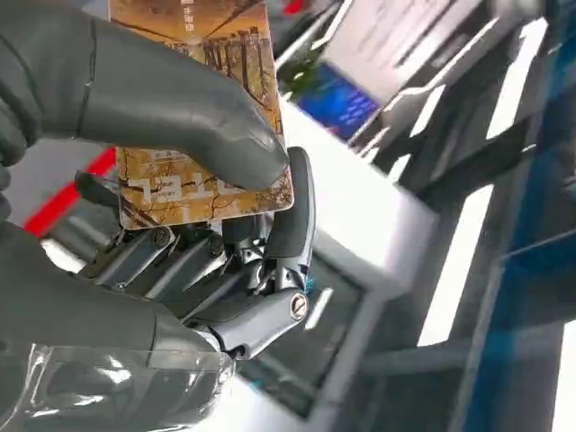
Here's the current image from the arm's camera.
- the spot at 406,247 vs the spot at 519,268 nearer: The spot at 519,268.
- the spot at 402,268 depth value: 3.48 metres.
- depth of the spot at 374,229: 3.52 metres.
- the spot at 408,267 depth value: 3.50 metres.
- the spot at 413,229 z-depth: 3.65 metres.
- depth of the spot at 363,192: 3.62 metres.
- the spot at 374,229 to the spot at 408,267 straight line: 0.45 metres.
